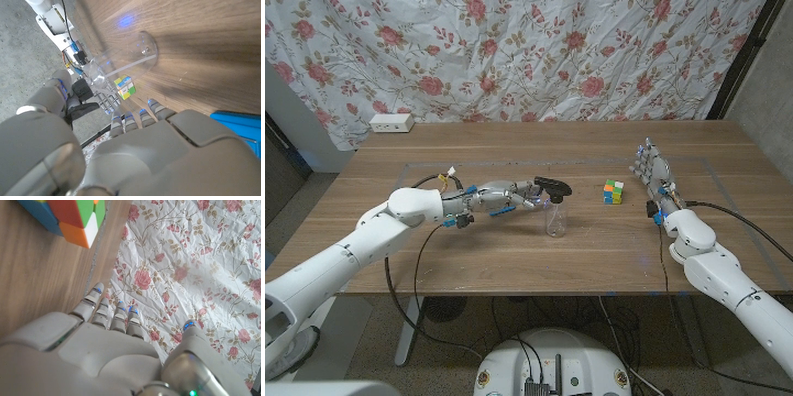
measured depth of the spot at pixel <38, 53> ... 740 millimeters
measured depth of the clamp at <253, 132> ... 117 millimeters
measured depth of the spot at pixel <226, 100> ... 141 millimeters
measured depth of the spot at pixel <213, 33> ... 117 millimeters
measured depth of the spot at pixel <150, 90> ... 309 millimeters
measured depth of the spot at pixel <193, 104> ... 194 millimeters
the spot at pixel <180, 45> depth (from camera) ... 157 millimeters
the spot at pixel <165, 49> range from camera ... 184 millimeters
